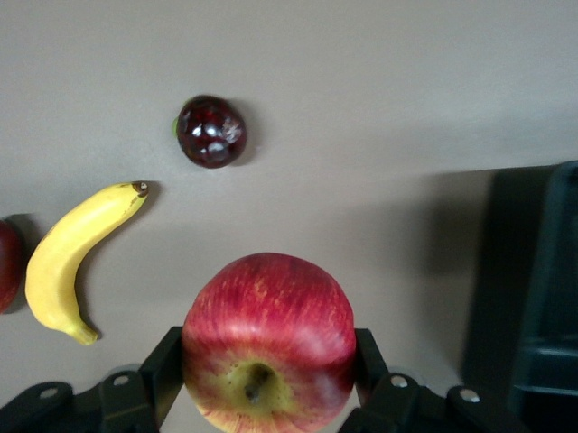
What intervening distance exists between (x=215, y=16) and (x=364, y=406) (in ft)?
1.086

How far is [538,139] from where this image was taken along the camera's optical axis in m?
0.309

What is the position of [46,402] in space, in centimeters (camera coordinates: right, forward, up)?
(-6.8, 9.7, -5.1)

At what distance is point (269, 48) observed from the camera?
31.3cm

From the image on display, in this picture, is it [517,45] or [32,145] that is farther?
[32,145]

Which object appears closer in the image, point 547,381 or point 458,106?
point 458,106

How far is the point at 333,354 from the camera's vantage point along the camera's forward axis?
120 mm

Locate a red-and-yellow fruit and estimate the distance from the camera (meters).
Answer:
[8, 267], 0.340 meters

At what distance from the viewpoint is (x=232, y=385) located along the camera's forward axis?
12.5cm

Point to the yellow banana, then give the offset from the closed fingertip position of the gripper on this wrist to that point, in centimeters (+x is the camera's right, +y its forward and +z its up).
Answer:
[68,262], offset (-20.6, 17.1, 2.2)

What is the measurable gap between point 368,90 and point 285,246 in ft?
0.540

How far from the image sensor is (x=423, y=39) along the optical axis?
0.301 m

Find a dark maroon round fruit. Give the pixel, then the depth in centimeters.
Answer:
[210, 131], 28.3 centimeters

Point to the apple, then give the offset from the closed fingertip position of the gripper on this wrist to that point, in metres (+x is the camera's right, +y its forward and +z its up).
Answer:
(268,341), offset (0.003, -0.047, 0.021)

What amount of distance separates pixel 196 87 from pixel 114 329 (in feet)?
0.898

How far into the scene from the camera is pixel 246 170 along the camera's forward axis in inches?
13.24

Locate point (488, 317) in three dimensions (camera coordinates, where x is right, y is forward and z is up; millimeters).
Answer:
(170, 301, -85)

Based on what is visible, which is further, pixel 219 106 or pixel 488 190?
pixel 488 190

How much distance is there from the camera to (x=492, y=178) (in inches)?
12.40

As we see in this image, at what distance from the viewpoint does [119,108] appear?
335 millimetres

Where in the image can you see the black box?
(542, 298)

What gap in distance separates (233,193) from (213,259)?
0.072 meters
